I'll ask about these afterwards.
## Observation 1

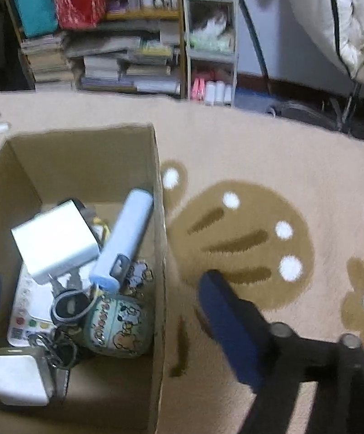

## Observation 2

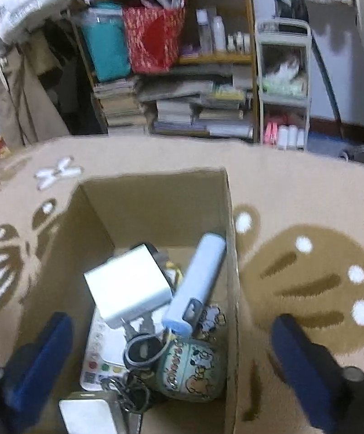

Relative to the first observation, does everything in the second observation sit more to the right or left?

right

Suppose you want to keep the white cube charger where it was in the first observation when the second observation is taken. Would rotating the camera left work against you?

yes

